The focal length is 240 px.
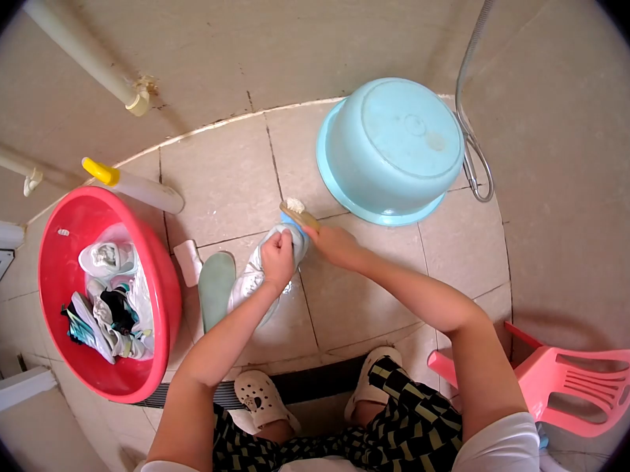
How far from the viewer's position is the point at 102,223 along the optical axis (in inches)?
19.71

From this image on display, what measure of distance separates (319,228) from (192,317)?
15.32 inches

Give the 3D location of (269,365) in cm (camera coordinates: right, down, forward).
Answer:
(-11.5, 32.8, 54.3)

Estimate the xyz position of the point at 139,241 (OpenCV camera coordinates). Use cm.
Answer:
(-31.0, 0.9, 35.0)

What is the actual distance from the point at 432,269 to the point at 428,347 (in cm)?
22.0

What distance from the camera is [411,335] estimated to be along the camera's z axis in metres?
0.571

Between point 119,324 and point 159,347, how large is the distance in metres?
0.191

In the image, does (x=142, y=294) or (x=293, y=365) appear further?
(x=293, y=365)

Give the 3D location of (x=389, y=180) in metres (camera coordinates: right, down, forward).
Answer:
(0.144, -0.107, 0.445)

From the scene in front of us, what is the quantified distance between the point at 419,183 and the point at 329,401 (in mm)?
579

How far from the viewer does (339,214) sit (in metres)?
0.569

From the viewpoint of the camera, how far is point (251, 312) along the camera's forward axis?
1.251ft

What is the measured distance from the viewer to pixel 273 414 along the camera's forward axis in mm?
461

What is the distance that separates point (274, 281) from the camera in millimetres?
434

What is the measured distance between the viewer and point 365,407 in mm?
451

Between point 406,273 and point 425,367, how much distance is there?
42.7 centimetres

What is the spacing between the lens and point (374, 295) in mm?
577

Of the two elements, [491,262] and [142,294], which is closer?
[142,294]

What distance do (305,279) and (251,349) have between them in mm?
226

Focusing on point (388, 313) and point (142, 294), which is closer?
point (142, 294)

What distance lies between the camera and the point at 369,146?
419mm
